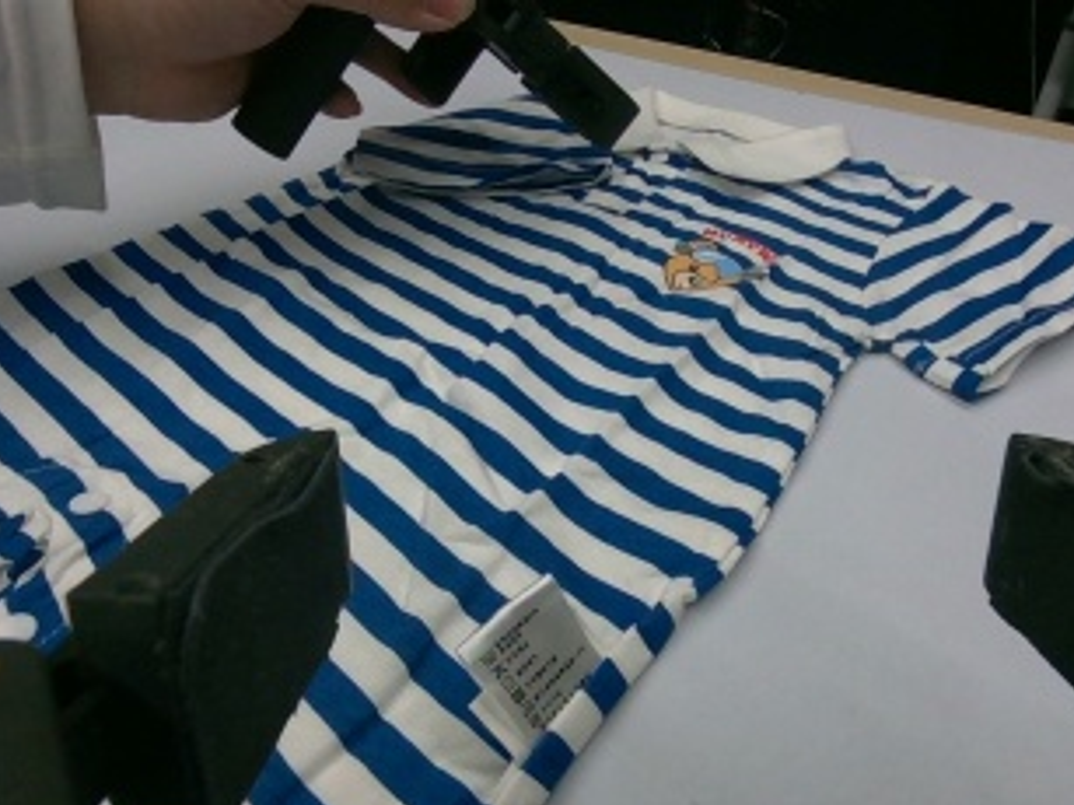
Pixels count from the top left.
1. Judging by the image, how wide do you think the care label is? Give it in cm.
2.6 cm
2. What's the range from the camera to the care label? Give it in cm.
15.4 cm
